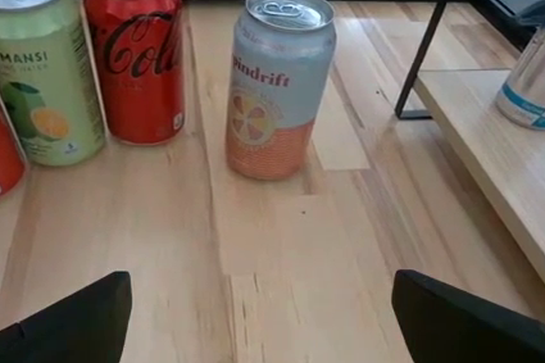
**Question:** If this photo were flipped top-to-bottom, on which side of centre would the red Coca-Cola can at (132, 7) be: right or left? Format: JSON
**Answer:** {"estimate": "left"}

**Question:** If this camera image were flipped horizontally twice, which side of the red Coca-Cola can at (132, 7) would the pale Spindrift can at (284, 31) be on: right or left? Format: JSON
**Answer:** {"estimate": "right"}

